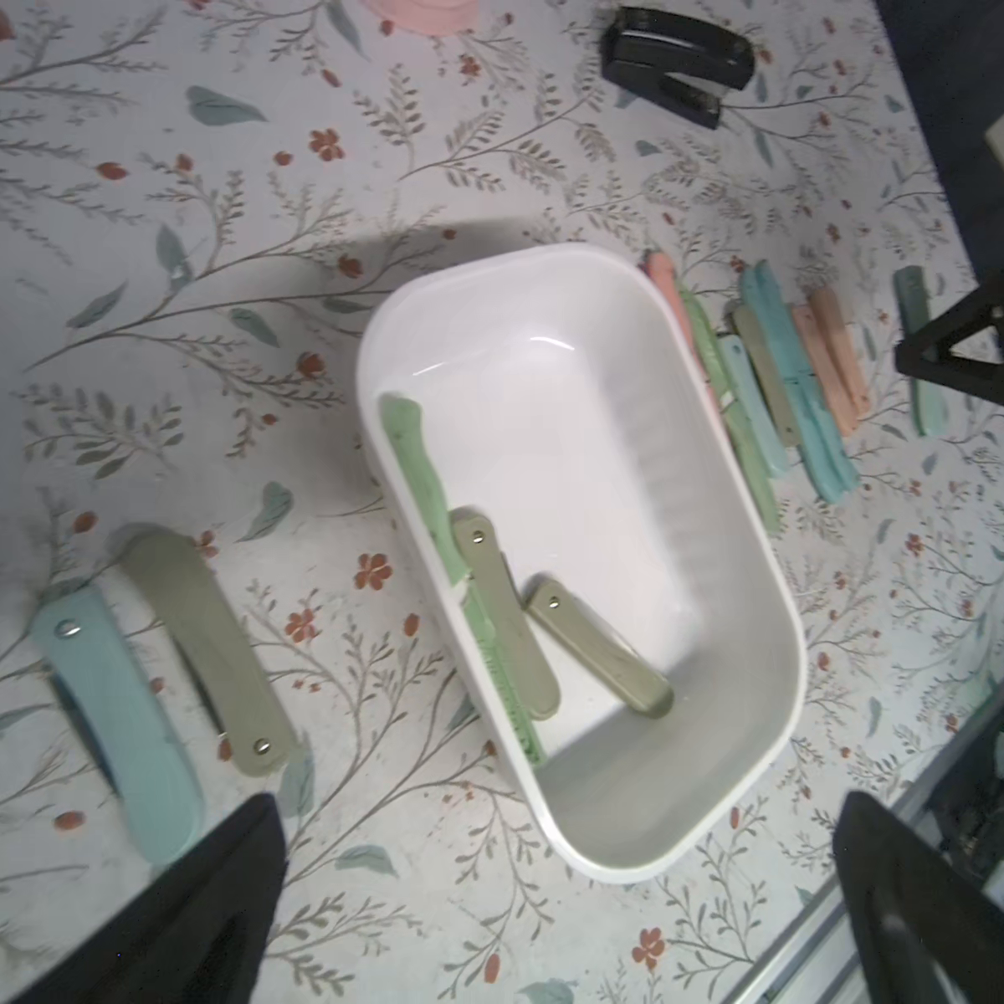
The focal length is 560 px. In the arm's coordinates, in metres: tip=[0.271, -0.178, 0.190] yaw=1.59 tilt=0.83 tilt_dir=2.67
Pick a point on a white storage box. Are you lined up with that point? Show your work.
White storage box: pixel (537, 353)
Going straight down, the gripper lands at: (370, 715)
Offset right in the image ≈ 0.077 m
Offset up in the image ≈ 0.180 m
Image right, in the arm's axes = (cos(yaw), sin(yaw)) = (cos(1.59), sin(1.59)) = (-0.019, 1.000)
Image up, in the arm's axes = (-sin(yaw), cos(yaw)) = (-1.000, -0.019)
Move = offset right × image right + offset up × image up = 0.077 × (-0.019, 1.000) + 0.180 × (-1.000, -0.019) = (-0.181, 0.074) m
Goal = tip + move = (0.271, -0.178) + (-0.181, 0.074) = (0.090, -0.104) m
Length of the move = √((-0.181)² + 0.074²) = 0.196 m
Lined up (within 0.02 m)? 0.196 ≥ 0.02, so no
